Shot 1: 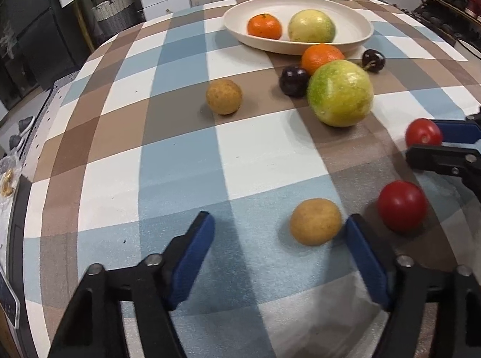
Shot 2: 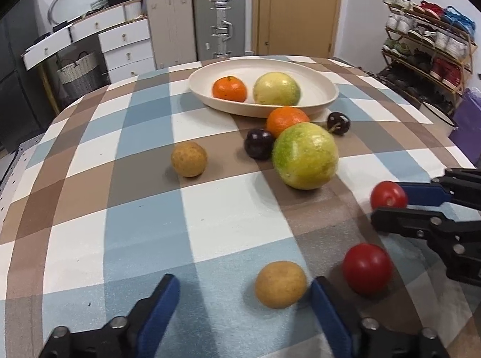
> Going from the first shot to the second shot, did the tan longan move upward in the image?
no
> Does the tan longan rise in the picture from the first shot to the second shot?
no
